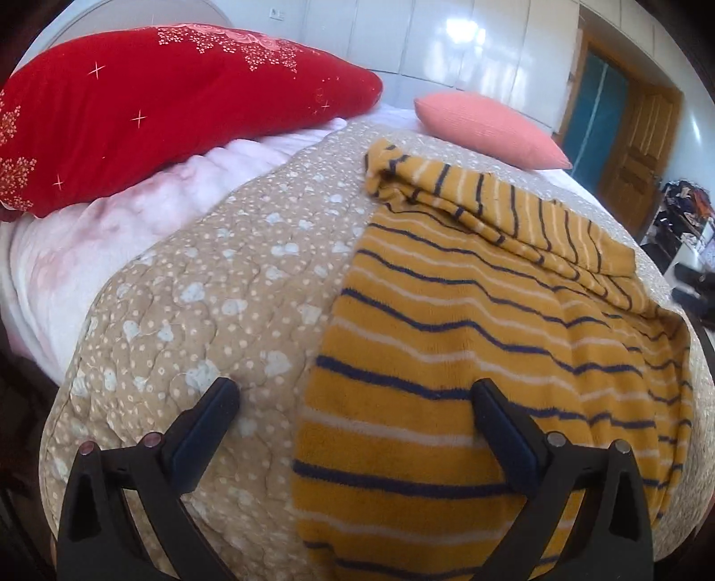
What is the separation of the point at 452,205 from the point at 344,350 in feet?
0.561

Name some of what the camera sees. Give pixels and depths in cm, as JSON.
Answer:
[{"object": "bed", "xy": [201, 291], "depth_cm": 13.1}, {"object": "yellow striped sweater", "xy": [492, 358], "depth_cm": 12.1}]

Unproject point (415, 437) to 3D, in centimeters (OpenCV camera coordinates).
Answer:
(2.3, 5.2, 9.1)

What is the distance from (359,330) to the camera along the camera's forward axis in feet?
0.394

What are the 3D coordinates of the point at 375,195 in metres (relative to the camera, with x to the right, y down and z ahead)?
(0.019, -0.092, 0.236)

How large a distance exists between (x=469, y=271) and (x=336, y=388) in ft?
0.391

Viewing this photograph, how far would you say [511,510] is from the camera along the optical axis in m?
0.069

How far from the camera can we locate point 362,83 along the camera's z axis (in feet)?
1.987

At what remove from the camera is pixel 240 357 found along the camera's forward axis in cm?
11.2

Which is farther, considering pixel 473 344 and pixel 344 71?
pixel 344 71

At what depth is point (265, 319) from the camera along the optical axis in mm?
125

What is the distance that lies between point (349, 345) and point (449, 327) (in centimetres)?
5.3

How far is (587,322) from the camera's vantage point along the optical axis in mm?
143

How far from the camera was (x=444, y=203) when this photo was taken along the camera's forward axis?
0.219 m

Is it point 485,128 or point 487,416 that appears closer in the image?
point 487,416

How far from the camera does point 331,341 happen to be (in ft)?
0.372

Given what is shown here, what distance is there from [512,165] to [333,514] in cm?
76.4

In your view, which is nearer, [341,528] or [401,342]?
[341,528]
